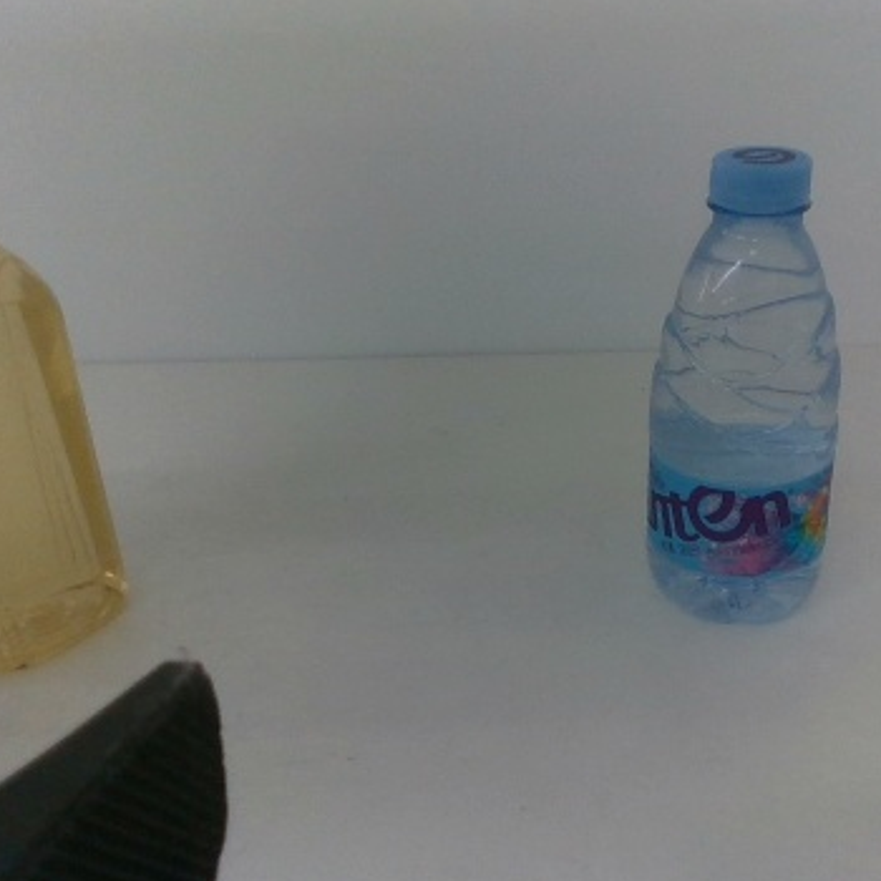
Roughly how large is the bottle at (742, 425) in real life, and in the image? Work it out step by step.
Actual span ~ 16.5 cm
Opposite edges: (727, 621), (764, 147)
Span in the image = sqrt((764 - 727)**2 + (621 - 147)**2) = 475 px
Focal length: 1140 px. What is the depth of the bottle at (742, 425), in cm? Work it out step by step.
Distance = focal length * actual span / span in the image = 1140 * 16.5 / 475 = 39.6 cm
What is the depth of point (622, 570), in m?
0.45
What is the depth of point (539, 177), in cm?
59.3
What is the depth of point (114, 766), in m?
0.09
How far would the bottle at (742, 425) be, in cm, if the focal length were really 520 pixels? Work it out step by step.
Distance = focal length * actual span / span in the image = 520 * 16.5 / 475 = 18.1 cm
